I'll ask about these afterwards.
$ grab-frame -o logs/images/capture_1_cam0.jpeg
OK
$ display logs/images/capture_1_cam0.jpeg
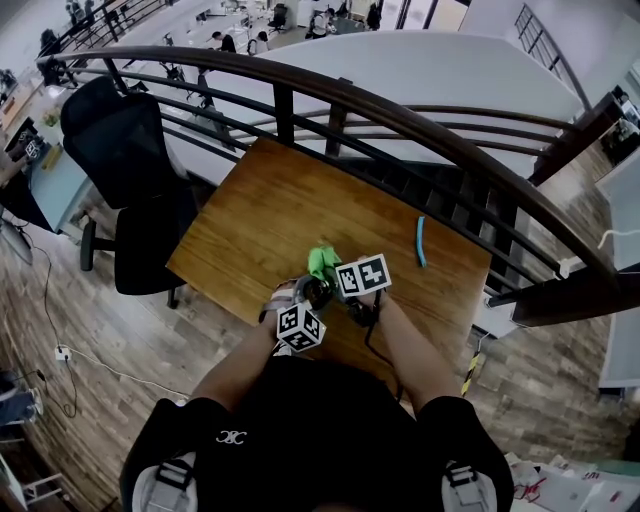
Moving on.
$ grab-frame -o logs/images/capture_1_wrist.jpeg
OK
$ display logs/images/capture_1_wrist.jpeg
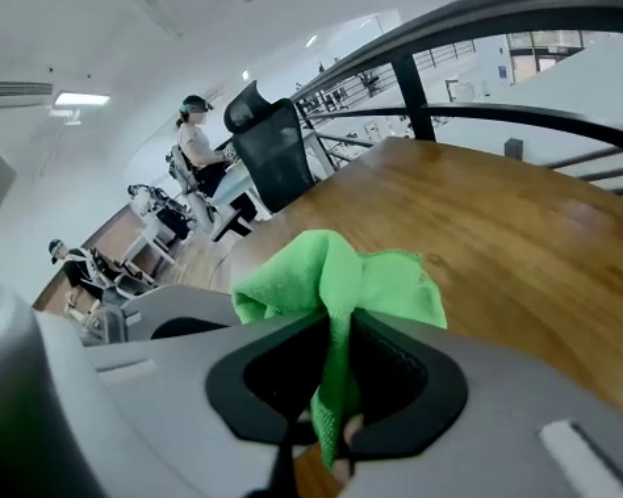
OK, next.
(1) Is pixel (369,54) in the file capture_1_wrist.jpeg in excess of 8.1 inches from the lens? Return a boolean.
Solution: true
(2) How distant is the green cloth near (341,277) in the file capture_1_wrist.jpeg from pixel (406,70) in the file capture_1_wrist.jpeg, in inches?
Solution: 23.0 inches
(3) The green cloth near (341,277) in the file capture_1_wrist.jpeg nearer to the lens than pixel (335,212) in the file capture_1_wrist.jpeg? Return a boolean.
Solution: true
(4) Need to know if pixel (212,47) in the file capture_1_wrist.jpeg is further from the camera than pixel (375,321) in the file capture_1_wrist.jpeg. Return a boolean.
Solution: true
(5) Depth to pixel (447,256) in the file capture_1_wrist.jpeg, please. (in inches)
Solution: 8.4 inches
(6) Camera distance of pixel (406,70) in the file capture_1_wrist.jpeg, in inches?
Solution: 13.7 inches
